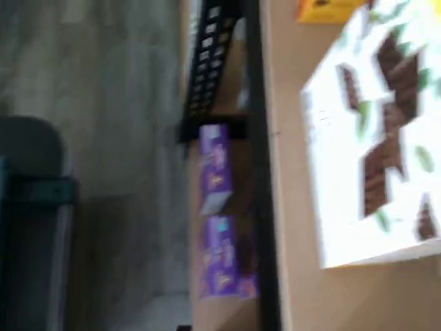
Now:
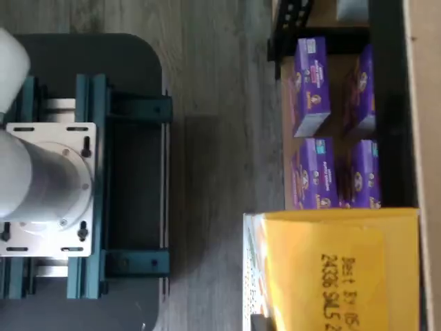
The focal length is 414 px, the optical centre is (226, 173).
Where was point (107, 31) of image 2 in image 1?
[17, 113]
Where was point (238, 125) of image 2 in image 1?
[148, 204]
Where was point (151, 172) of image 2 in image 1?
[49, 255]
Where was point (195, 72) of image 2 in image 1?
[104, 152]
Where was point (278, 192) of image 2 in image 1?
[187, 270]
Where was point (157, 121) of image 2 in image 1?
[56, 203]
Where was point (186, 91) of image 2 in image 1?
[94, 171]
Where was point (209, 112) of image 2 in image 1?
[118, 191]
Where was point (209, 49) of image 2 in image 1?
[119, 131]
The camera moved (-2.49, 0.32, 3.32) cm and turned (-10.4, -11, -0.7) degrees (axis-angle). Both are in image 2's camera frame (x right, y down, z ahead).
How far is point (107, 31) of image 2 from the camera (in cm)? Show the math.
Match in image 1: (17, 113)
Lens distortion: small
Corrected for the turn = (17, 113) rotated by (10.4, 11, 0.7) degrees = (104, 39)
Parallax in y = 39 - 31 = 8 px, too small to triangulate
Depth: about 105.1 cm
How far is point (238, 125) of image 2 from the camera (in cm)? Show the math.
Match in image 1: (148, 204)
Lens distortion: small
Corrected for the turn = (148, 204) rotated by (10.4, 11, 0.7) degrees = (229, 128)
Parallax in x = 229 - 238 = -9 px, too small to triangulate
Depth: about 101.9 cm
